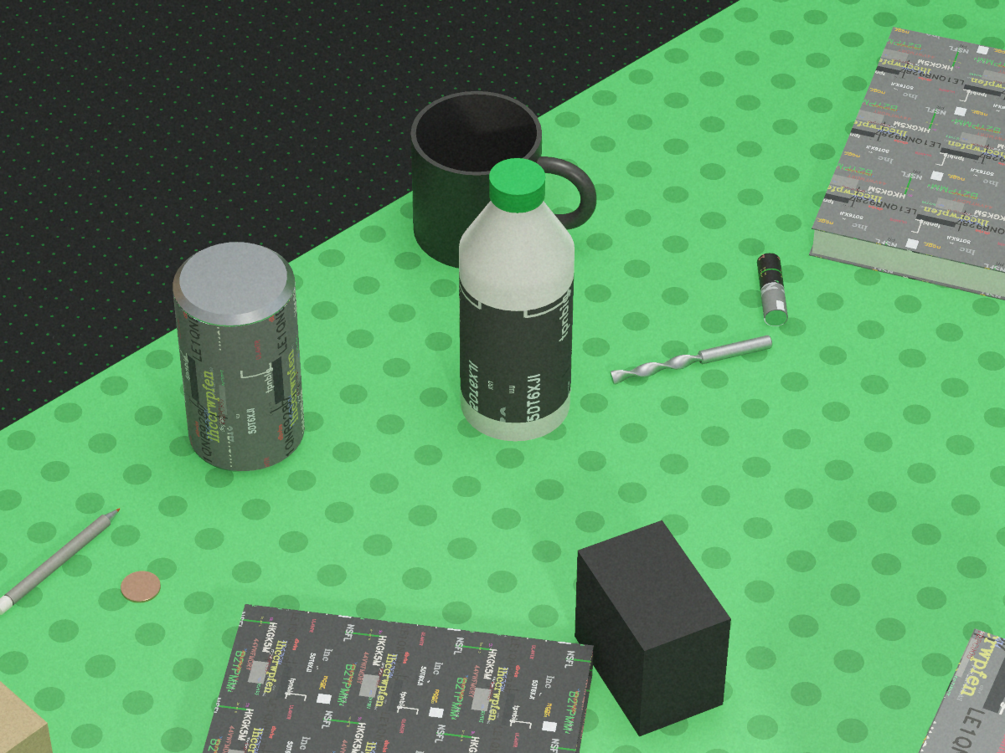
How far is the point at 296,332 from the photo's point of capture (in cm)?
153.9

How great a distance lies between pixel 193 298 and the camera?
1.507m

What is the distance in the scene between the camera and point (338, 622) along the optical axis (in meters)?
1.473

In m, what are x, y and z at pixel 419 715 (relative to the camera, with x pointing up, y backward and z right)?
(-0.172, -1.429, -0.042)

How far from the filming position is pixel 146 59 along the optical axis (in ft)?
10.376

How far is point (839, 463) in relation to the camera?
62.59 inches

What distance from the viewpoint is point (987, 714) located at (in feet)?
4.100

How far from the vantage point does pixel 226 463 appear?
1575mm

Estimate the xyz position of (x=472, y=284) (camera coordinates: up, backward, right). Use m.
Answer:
(0.050, -1.531, -0.016)

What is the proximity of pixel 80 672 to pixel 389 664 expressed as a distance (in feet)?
0.545

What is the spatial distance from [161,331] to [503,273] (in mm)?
1377

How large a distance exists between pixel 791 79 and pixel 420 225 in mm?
290

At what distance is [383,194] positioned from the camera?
3.000 meters

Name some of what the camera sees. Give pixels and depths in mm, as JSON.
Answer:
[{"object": "block", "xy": [651, 627], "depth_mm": 1413}, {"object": "mug", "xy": [475, 146], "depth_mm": 1733}]

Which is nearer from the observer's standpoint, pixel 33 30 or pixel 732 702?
pixel 732 702

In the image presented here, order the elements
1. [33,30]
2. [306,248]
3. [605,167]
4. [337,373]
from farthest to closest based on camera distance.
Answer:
[33,30] > [306,248] > [605,167] > [337,373]

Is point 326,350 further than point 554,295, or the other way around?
point 326,350

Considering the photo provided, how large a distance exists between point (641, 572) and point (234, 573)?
0.771 feet
